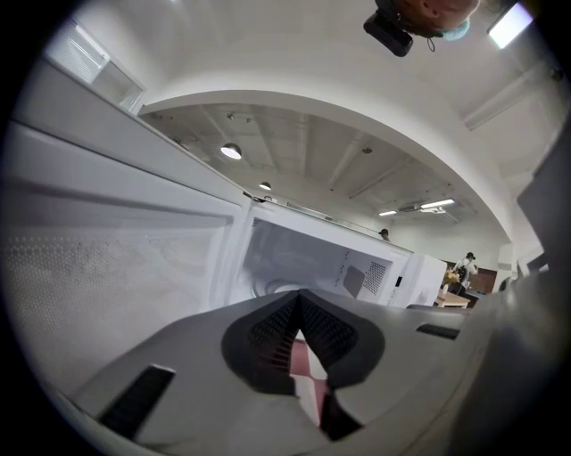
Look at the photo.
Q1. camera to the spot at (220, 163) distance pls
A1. 4.28 m

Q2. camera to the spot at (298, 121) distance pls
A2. 2.17 m

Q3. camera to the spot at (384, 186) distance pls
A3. 3.04 m

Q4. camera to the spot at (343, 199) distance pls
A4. 4.40 m

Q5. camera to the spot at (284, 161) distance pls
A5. 3.64 m

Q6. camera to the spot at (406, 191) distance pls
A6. 2.80 m

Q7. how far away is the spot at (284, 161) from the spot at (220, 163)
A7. 2.47 m

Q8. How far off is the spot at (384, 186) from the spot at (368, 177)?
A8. 0.52 m

